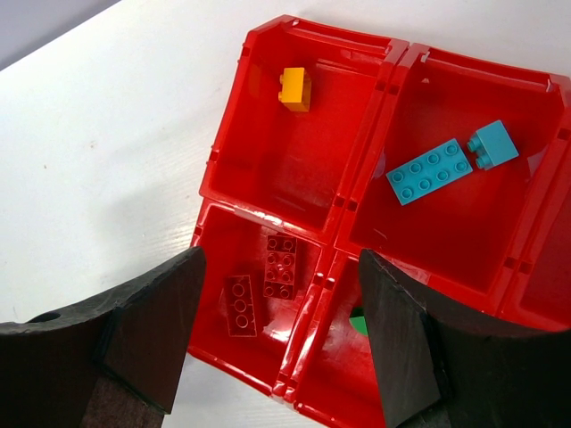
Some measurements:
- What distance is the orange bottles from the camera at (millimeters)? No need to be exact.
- No orange bottles in view, so I can't say.
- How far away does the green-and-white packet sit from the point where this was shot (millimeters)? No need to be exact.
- I don't see a green-and-white packet.
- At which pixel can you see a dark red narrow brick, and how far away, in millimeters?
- (x=239, y=306), 361 mm
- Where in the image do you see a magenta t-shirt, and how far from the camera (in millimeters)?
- I can't spot any magenta t-shirt.
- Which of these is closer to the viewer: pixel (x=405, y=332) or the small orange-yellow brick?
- Pixel (x=405, y=332)
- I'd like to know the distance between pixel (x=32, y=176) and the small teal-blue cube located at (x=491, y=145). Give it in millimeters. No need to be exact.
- 527 mm
